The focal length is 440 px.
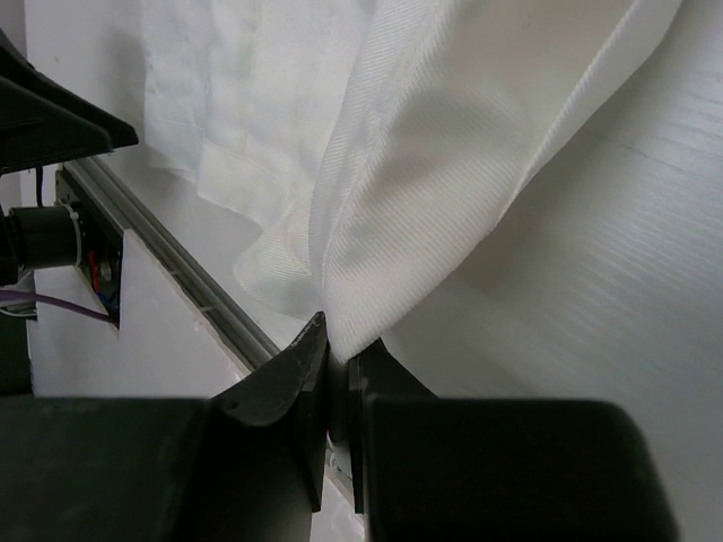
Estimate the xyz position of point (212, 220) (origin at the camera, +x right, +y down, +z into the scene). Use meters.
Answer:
(-0.098, -0.037, 0.292)

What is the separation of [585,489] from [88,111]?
349mm

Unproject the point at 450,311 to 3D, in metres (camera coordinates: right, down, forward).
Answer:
(0.035, 0.013, 0.173)

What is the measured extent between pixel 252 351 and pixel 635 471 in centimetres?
27.7

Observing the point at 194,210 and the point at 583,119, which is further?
the point at 194,210

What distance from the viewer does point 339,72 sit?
0.191 meters

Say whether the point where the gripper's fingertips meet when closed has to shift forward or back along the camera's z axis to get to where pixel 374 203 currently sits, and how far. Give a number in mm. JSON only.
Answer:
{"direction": "back", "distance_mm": 28}

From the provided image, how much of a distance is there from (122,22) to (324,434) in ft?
1.268

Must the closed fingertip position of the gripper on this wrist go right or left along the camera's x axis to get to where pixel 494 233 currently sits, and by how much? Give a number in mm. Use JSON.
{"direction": "right", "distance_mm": 53}

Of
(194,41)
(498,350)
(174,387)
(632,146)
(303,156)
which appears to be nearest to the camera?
(632,146)

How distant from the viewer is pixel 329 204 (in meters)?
0.135

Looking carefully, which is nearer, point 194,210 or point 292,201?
point 292,201

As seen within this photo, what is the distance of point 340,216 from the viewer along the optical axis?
0.124m

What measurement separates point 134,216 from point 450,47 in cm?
35.4

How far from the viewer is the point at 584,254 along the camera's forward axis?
13.5 cm

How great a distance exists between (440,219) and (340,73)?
0.104 m

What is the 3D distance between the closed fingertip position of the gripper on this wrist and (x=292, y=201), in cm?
9.4

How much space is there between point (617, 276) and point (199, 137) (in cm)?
25.5

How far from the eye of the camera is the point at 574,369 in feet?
0.472

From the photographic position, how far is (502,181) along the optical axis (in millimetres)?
127

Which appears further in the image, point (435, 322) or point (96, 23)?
point (96, 23)

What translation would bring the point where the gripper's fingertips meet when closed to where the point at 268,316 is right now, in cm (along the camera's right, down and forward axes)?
(-4.9, 0.7, 11.5)

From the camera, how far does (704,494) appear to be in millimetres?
124

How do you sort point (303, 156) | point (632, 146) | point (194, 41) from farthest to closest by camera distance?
point (194, 41), point (303, 156), point (632, 146)

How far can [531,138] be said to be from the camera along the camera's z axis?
0.128m

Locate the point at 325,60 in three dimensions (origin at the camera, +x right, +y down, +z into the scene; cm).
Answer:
(-1.5, -9.6, 19.5)

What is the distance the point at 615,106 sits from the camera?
12.4 cm
